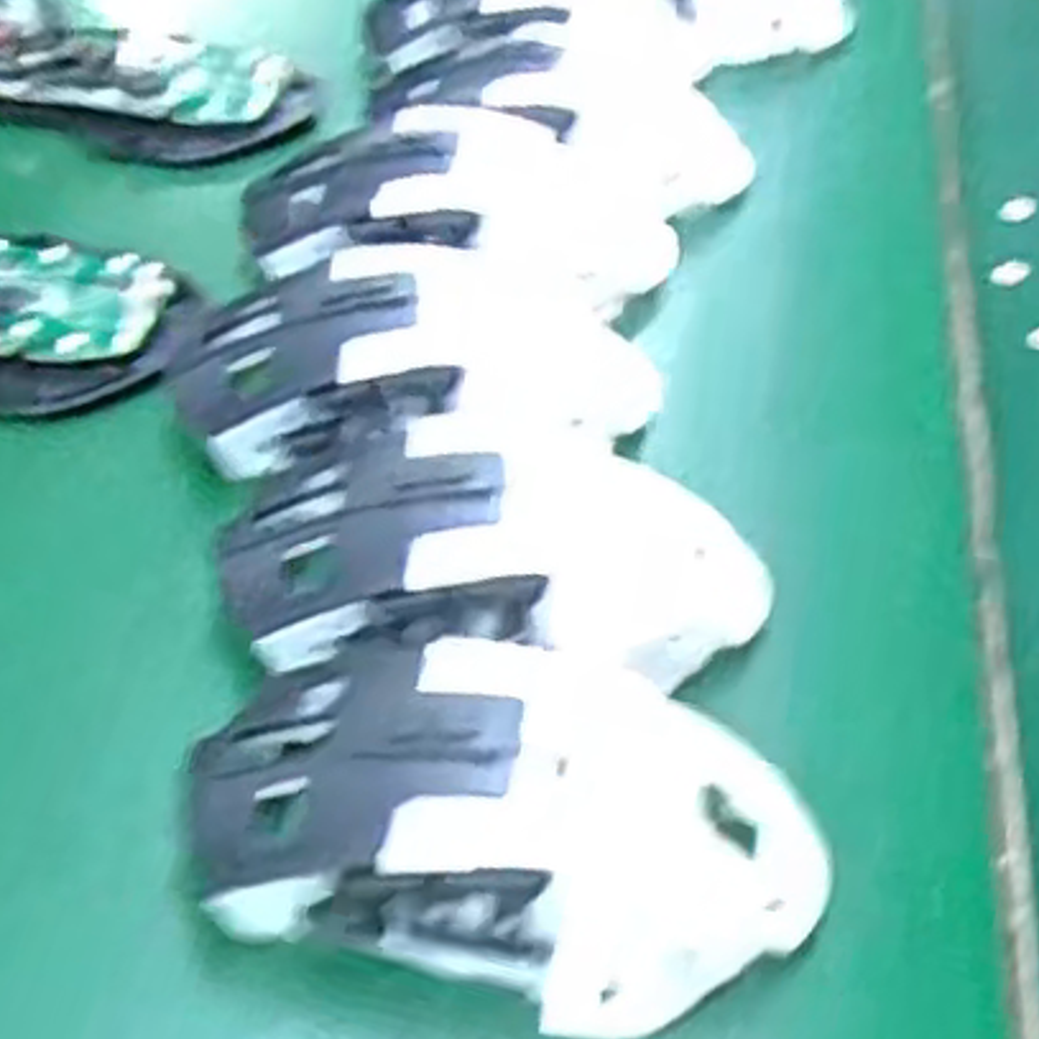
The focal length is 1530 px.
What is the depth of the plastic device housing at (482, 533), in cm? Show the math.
Edges: (217, 547), (767, 571)
Real size: about 11.8 cm
Apparent size = sqrt((767 - 217)^2 + (571 - 547)^2) = 551 px
Distance = focal length * real size / apparent size = 1530 * 11.8 / 551 = 32.8 cm
